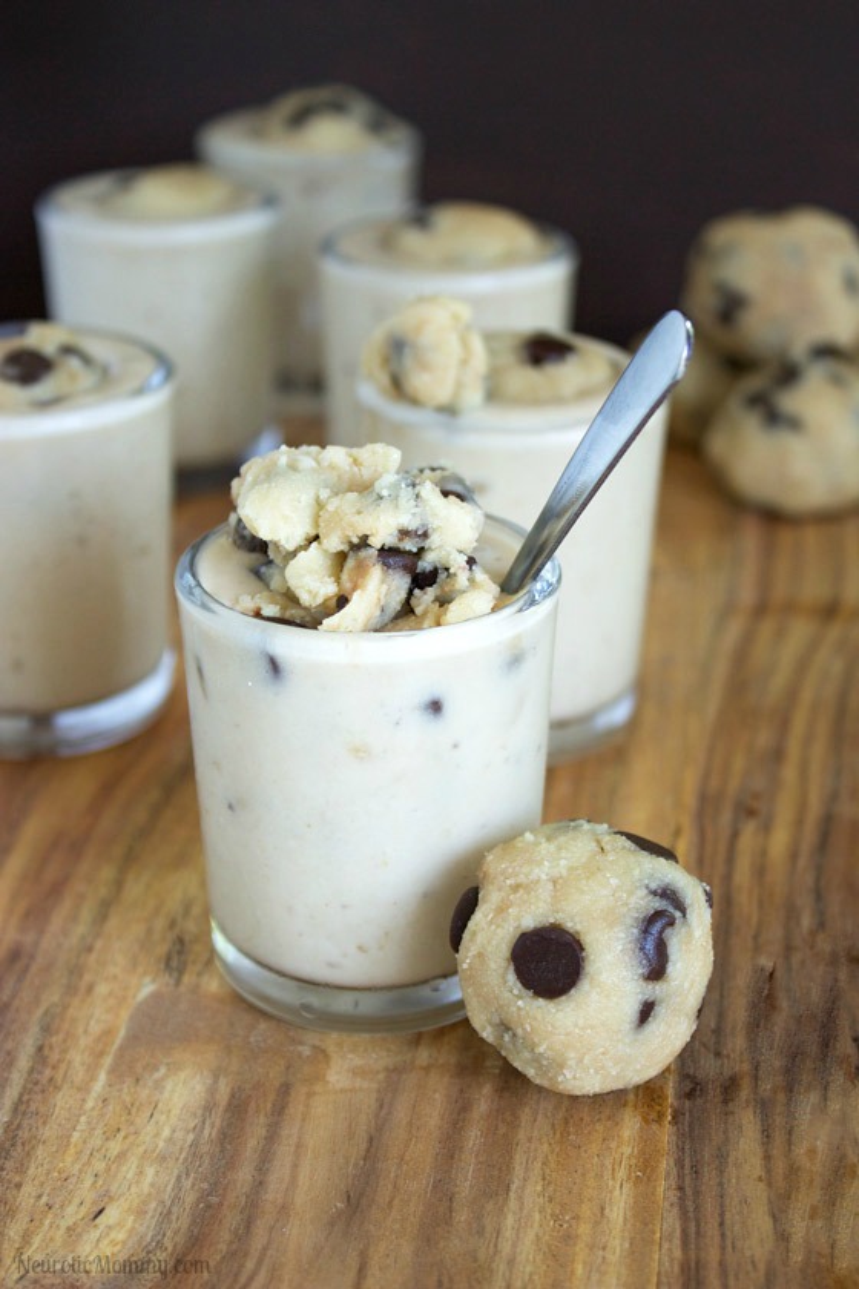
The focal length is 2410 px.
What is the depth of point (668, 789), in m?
0.436
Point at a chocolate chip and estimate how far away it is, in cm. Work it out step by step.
Position in the image: (548, 961)
Endpoints: (523, 932), (571, 989)
Apparent size = sqrt((571 - 523)**2 + (989 - 932)**2) = 75 px
Real size ~ 1.0 cm
Distance = focal length * real size / apparent size = 2410 * 1.0 / 75 = 32.1 cm
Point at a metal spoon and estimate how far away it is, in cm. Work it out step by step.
Position in the image: (606, 441)
Endpoints: (508, 594), (686, 318)
Apparent size = sqrt((686 - 508)**2 + (594 - 318)**2) = 328 px
Real size ~ 4.8 cm
Distance = focal length * real size / apparent size = 2410 * 4.8 / 328 = 35.3 cm
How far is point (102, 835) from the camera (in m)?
0.421
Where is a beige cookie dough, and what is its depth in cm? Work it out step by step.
Position in the image: (359, 542)
Endpoints: (233, 511), (497, 588)
Apparent size = sqrt((497 - 233)**2 + (588 - 511)**2) = 275 px
Real size ~ 3.9 cm
Distance = focal length * real size / apparent size = 2410 * 3.9 / 275 = 34.2 cm
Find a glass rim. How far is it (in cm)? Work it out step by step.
Position in the image: (339, 637)
Endpoints: (177, 594), (554, 597)
Apparent size = sqrt((554 - 177)**2 + (597 - 594)**2) = 377 px
Real size ~ 5.5 cm
Distance = focal length * real size / apparent size = 2410 * 5.5 / 377 = 35.2 cm
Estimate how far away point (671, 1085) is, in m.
0.353
